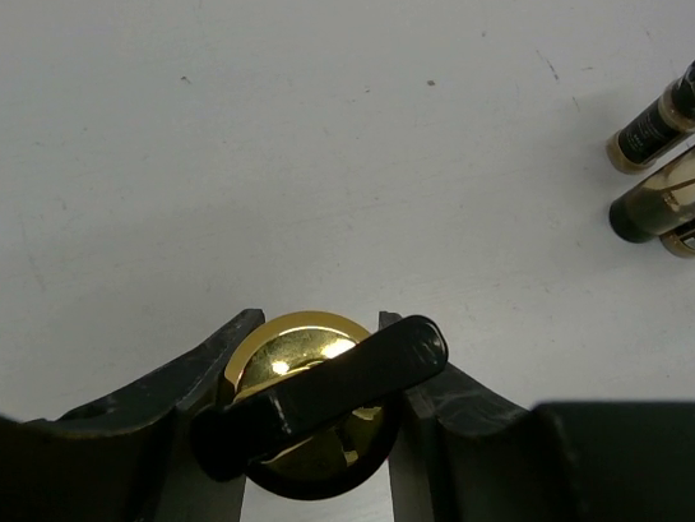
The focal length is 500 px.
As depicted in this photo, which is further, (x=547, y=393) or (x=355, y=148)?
(x=355, y=148)

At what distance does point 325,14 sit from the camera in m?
0.443

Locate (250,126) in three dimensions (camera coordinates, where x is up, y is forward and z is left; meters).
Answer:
(0.109, 0.407, 0.079)

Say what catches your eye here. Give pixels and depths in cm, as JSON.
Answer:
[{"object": "black cap", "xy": [682, 109], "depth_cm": 34.2}]

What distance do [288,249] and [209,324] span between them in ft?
0.263

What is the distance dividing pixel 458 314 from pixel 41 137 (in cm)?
35.4

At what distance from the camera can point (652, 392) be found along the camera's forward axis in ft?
1.213

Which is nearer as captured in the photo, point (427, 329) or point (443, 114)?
point (427, 329)

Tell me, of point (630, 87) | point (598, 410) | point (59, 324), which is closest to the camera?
point (598, 410)

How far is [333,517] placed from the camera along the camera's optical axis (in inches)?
12.98

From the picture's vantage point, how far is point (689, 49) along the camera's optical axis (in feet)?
1.518

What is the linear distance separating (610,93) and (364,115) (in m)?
0.220

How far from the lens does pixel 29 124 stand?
392 millimetres

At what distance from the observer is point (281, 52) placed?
0.429 meters

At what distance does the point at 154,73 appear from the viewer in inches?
16.27

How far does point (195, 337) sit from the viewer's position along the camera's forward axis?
356 millimetres

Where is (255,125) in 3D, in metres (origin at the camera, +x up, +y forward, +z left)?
(0.110, 0.407, 0.075)
